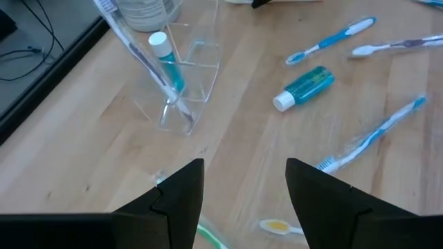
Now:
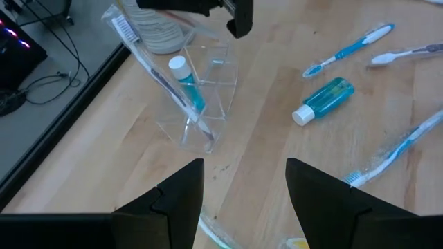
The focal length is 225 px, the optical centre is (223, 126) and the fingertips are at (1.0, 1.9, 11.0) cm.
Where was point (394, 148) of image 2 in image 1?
[366, 136]
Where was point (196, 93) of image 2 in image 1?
[177, 72]
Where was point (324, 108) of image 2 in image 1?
[304, 95]
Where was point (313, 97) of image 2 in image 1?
[294, 83]
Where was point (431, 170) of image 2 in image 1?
[398, 157]
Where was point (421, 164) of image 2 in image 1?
[390, 152]
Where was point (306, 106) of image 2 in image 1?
[287, 92]
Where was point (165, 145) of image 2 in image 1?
[143, 125]
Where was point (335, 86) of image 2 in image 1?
[316, 74]
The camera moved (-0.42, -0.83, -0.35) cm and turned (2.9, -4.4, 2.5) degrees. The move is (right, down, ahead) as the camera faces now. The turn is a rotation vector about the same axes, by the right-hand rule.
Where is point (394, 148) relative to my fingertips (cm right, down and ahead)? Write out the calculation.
Match in image 1: (366, 136)
Lens distortion: small
With the camera's turn undone = (366, 136) rotated by (-2.9, 4.4, -2.5) degrees = (393, 141)
Disparity in y = 141 − 148 = -7 px, too small to triangulate
Depth by eye ≈ 26.8 cm
Right of the camera ≈ 20.6 cm
Down from the camera ≈ 2.6 cm
From the fingertips = (right, down, depth) − fingertips = (20.6, 2.6, 26.8) − (1.0, 1.9, 11.0) = (19.6, 0.7, 15.8) cm
Between the fingers? no
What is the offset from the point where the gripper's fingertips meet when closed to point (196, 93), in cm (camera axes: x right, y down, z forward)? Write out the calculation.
Match in image 1: (177, 72)
Lens distortion: small
With the camera's turn undone = (177, 72) rotated by (-2.9, 4.4, -2.5) degrees = (193, 86)
Disparity in y = 86 − 93 = -7 px, too small to triangulate
Depth by eye ≈ 32.0 cm
Right of the camera ≈ -3.7 cm
Down from the camera ≈ -4.8 cm
From the fingertips = (right, down, depth) − fingertips = (-3.7, -4.8, 32.0) − (1.0, 1.9, 11.0) = (-4.7, -6.7, 21.0) cm
Between the fingers? no
